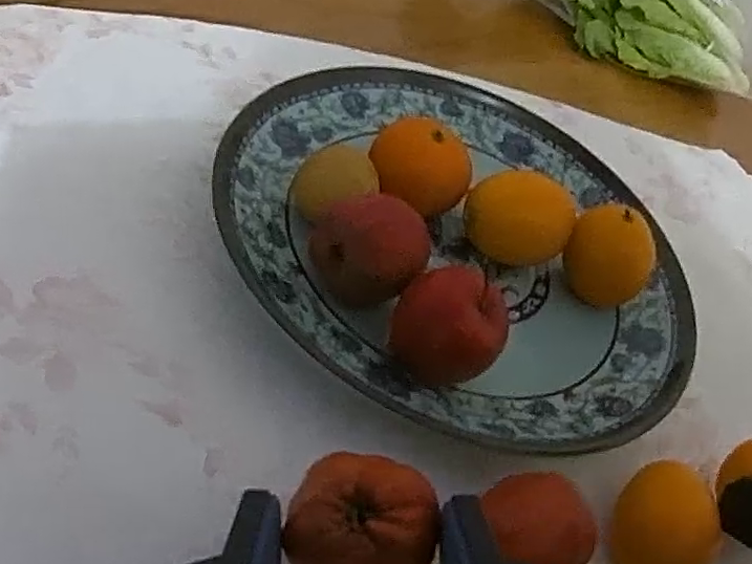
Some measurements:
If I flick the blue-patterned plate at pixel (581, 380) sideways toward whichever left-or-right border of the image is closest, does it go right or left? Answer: right
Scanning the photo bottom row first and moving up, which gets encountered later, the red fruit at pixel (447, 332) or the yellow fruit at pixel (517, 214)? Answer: the yellow fruit
